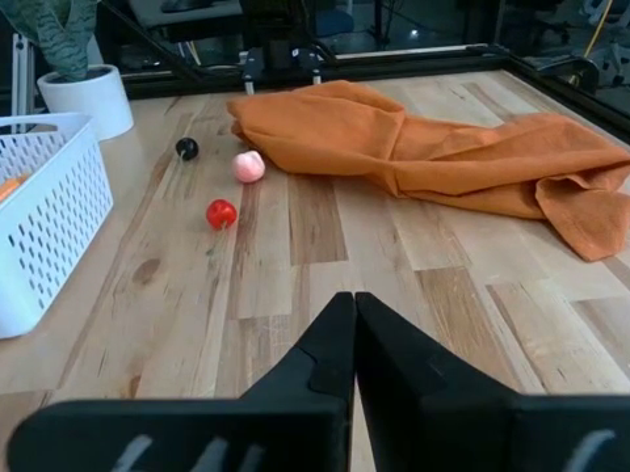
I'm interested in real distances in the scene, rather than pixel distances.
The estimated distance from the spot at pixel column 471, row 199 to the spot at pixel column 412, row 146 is 10.1 centimetres.
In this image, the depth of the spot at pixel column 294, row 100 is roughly 49.8 centimetres.
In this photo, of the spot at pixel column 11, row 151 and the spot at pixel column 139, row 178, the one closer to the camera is the spot at pixel column 11, row 151.
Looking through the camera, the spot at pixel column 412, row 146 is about 43.8 centimetres away.
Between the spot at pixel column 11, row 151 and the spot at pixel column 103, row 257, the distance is 13.5 centimetres.
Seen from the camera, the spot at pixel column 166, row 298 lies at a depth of 29.8 centimetres.
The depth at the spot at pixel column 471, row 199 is 36.6 centimetres.
